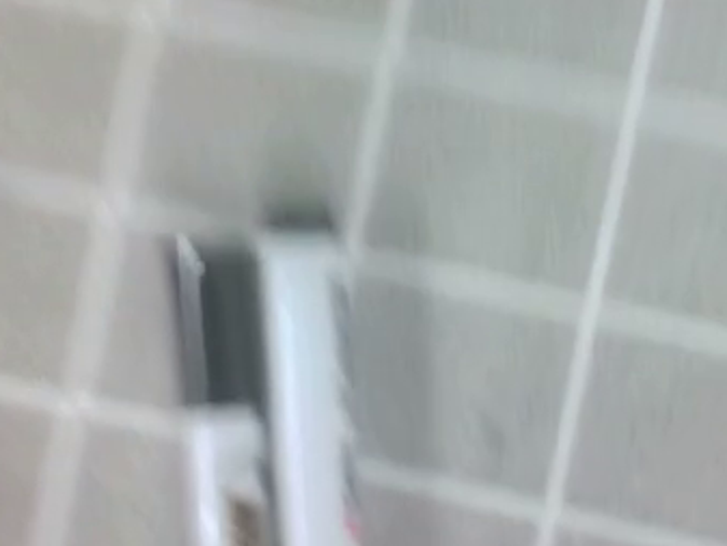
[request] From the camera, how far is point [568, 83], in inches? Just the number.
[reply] 10.1
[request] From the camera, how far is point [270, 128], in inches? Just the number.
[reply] 10.6
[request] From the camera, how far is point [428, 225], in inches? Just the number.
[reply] 10.3
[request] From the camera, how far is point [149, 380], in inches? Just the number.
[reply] 11.0
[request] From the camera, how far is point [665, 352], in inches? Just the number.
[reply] 10.1
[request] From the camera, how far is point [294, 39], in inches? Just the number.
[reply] 10.5
